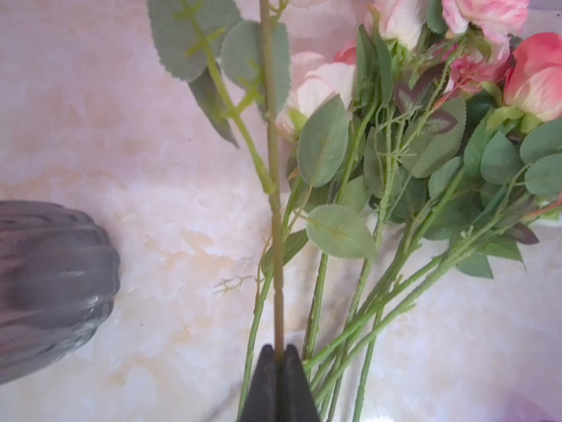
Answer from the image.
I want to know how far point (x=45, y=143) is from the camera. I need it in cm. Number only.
21.8

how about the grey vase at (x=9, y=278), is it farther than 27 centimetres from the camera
no

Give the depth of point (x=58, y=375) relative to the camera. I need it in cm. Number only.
20.1

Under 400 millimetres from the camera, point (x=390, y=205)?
yes

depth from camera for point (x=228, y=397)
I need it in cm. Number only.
21.7

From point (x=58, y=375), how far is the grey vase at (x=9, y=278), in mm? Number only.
129

